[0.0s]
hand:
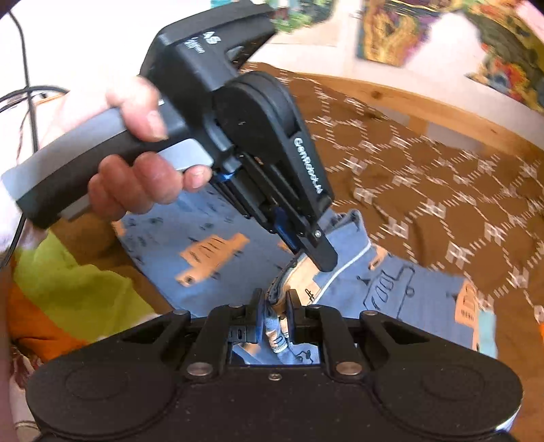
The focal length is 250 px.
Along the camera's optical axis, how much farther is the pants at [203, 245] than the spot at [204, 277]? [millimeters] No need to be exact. 36 mm.
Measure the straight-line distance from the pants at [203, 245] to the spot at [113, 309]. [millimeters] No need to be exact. Around 122 mm.
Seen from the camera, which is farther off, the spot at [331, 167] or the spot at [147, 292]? That would be the spot at [331, 167].
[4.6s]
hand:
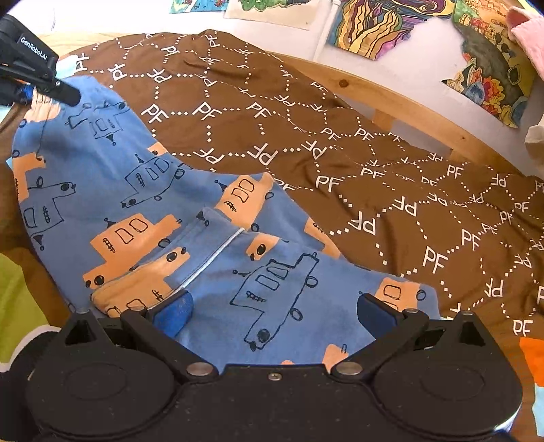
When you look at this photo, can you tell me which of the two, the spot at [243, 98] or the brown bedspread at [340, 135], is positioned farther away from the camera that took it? My answer is the brown bedspread at [340, 135].
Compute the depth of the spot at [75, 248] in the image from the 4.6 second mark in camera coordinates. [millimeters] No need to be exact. About 134 mm.
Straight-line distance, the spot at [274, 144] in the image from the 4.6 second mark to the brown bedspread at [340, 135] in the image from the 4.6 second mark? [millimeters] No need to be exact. Approximately 163 mm.
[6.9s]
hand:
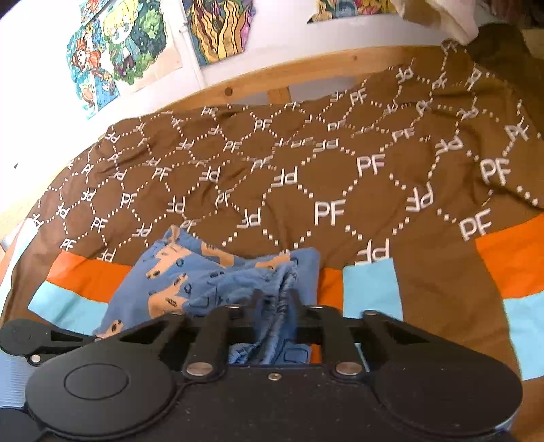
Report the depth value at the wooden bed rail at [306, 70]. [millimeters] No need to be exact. Approximately 444 mm.
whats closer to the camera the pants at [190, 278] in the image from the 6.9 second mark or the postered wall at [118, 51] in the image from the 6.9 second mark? The pants, it seems.
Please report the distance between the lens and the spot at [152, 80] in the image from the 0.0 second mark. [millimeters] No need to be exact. I'd say 110 mm.
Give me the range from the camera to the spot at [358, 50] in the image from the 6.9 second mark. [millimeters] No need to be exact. 388 mm or so.
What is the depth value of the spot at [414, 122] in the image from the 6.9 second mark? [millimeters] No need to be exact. Roughly 276 mm.
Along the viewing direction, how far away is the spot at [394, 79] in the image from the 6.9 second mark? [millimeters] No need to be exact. It's about 329 mm away.
